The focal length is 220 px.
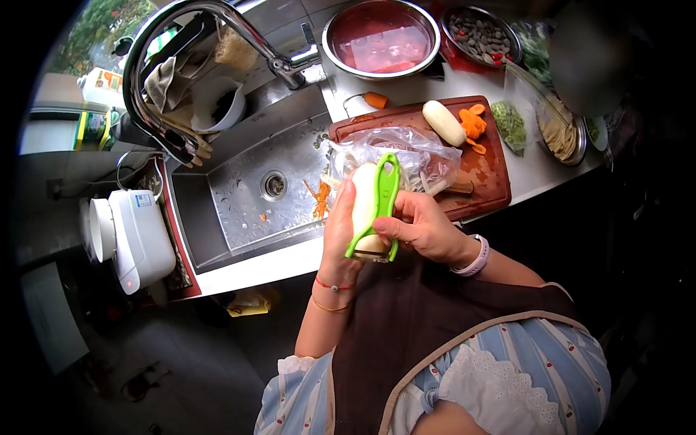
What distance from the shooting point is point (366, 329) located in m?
0.244

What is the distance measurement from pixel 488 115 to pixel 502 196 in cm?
20.0

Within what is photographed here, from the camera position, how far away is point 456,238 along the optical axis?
0.236 meters

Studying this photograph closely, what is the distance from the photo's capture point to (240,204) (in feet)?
2.560

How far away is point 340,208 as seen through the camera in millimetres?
289

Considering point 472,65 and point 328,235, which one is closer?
point 328,235

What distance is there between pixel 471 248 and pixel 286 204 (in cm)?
64.5

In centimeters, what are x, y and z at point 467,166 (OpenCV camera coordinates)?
(25.3, -11.3, 45.6)

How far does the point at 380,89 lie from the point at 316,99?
0.222 metres

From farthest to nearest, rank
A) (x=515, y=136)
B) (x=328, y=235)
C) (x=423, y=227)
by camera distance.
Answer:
(x=515, y=136)
(x=328, y=235)
(x=423, y=227)

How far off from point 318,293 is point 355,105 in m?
0.420

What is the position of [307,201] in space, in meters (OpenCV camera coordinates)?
(-0.168, -0.049, 0.749)

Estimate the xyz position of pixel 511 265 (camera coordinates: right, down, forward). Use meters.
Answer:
(0.214, 0.068, 0.250)

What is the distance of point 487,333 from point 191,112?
2.389ft

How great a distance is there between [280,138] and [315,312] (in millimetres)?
627

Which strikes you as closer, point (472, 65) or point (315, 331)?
point (315, 331)

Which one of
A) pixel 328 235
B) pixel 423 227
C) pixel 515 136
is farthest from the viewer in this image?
pixel 515 136

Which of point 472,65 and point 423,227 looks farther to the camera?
point 472,65

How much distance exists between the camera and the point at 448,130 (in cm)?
40.6

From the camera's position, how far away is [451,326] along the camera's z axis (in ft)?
0.649

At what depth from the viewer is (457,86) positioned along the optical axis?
447 millimetres

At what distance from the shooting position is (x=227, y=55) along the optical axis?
0.319 m

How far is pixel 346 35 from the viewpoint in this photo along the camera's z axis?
1.292 feet
